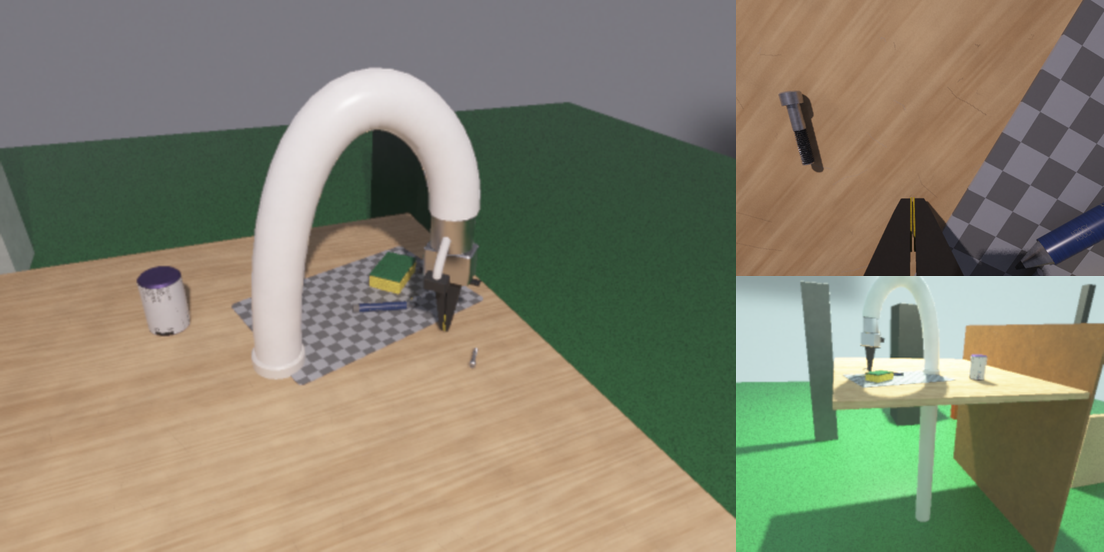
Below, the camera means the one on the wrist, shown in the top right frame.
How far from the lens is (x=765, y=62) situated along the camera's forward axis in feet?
0.43

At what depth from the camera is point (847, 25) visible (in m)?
0.13

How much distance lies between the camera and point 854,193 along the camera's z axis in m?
0.15

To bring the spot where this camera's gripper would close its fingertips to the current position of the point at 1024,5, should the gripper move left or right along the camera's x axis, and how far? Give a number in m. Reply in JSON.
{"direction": "right", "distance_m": 0.067}

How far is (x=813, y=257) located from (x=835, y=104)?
116 millimetres

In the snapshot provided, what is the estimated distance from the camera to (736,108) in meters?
0.14

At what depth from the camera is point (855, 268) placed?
16.2 centimetres

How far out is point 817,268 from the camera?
162 millimetres

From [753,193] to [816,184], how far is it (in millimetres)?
45

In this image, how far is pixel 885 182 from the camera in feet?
0.49

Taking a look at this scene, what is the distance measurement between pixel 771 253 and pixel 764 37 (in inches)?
5.93

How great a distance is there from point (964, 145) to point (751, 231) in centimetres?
16.5

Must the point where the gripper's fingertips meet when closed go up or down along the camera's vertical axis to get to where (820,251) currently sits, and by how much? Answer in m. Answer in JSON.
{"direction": "down", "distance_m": 0.038}

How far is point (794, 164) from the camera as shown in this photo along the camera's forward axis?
145 millimetres

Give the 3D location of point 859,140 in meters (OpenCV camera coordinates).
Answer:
(-0.040, 0.002, 0.142)

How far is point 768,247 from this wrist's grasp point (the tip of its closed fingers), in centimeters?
11.3

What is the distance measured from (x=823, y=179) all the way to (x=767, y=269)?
0.284ft

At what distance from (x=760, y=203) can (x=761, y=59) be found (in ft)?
0.32

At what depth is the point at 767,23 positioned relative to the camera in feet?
0.42

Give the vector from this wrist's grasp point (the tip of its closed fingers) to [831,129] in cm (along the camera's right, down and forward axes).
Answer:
(-5.3, -5.2, -0.5)

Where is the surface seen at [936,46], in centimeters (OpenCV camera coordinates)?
(1.0, -5.6, 13.1)

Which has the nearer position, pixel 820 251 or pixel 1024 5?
pixel 1024 5

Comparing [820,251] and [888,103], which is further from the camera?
[820,251]

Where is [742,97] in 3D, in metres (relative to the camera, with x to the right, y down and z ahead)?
(-0.113, -0.026, 0.136)
